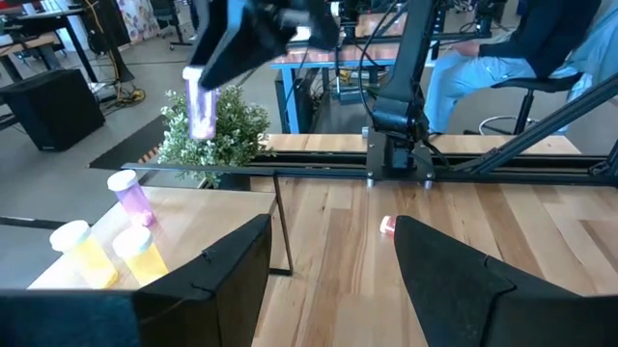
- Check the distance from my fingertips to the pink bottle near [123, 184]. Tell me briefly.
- Close to 11 inches.
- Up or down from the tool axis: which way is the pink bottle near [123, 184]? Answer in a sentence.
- It's down.
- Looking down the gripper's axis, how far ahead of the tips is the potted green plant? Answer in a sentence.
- I'd say 15 inches.
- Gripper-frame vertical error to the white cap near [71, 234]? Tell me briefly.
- Around 3 inches down, I think.
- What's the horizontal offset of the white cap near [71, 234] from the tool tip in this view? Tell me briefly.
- Something like 8 inches to the left.
